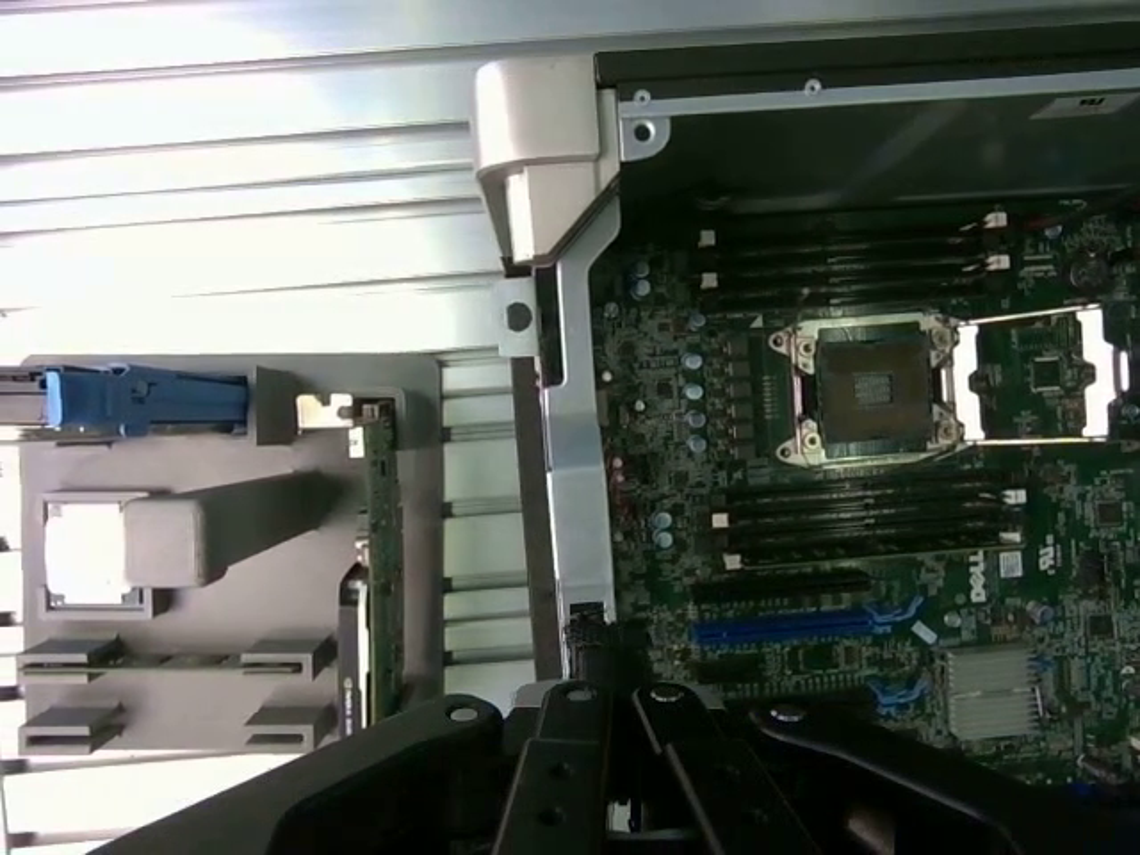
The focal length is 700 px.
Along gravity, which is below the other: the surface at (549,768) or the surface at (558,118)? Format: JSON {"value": "surface at (558,118)"}
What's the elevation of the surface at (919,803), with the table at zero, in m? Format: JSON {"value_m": 0.282}
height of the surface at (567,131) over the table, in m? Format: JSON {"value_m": 0.165}
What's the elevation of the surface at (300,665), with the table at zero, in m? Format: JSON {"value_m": 0.023}
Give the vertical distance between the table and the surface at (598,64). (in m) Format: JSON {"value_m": 0.166}
